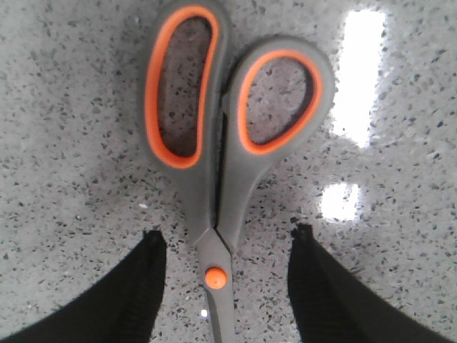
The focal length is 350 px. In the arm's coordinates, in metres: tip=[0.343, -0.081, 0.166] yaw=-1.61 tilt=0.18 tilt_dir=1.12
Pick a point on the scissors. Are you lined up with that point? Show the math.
Scissors: pixel (215, 216)
Spot straight below the gripper: (241, 205)
Offset right in the picture ≈ -0.013 m
Offset up in the picture ≈ -0.007 m
Picture right, in the arm's axes = (cos(yaw), sin(yaw)) = (cos(-1.61), sin(-1.61)) = (-0.039, -0.999)
Picture up, in the arm's axes = (-sin(yaw), cos(yaw)) = (0.999, -0.039)
Move = offset right × picture right + offset up × picture up = -0.013 × (-0.039, -0.999) + (-0.007) × (0.999, -0.039) = (-0.006, 0.013) m
Goal = tip + move = (0.343, -0.081) + (-0.006, 0.013) = (0.337, -0.068) m
Length of the move = √((-0.006)² + 0.013²) = 0.014 m
Lined up (within 0.02 m)? 0.014 < 0.02, so yes
